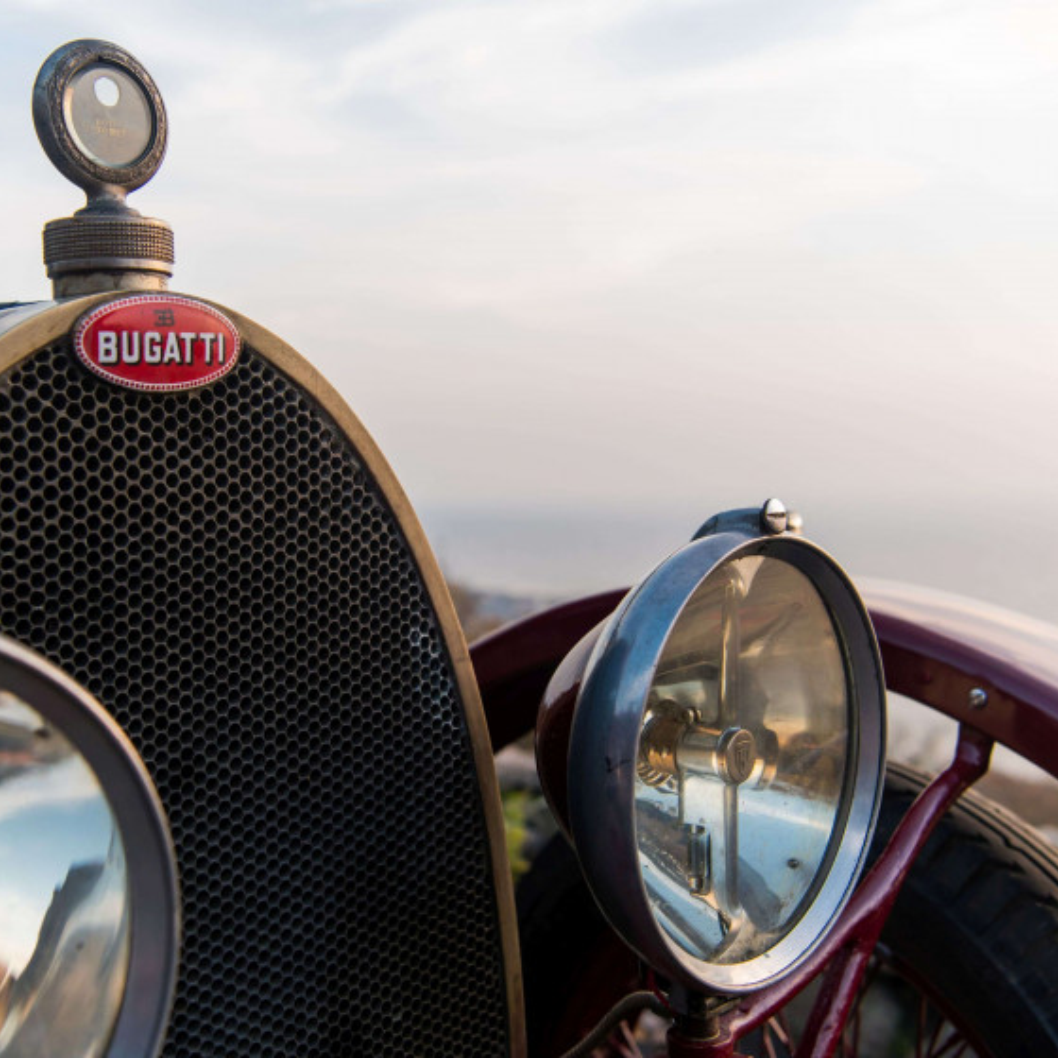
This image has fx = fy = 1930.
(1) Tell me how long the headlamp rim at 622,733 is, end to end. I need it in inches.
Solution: 8.7 inches
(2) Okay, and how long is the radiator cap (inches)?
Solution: 5.0 inches
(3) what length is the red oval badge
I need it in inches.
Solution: 3.1 inches
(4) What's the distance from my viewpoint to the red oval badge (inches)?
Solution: 36.0 inches
